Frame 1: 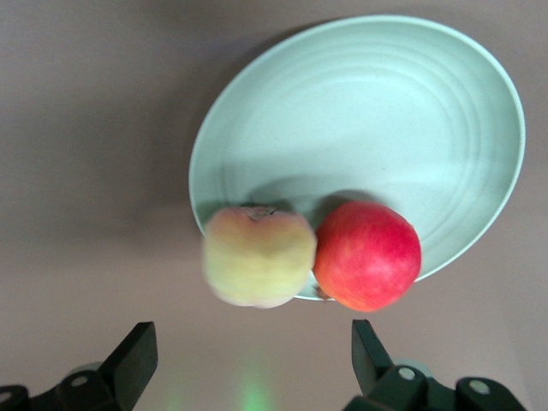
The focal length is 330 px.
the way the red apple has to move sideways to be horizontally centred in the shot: left.
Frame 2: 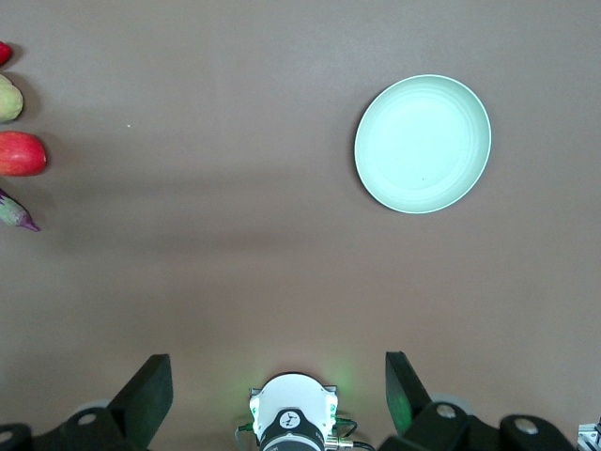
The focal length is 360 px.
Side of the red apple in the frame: left.
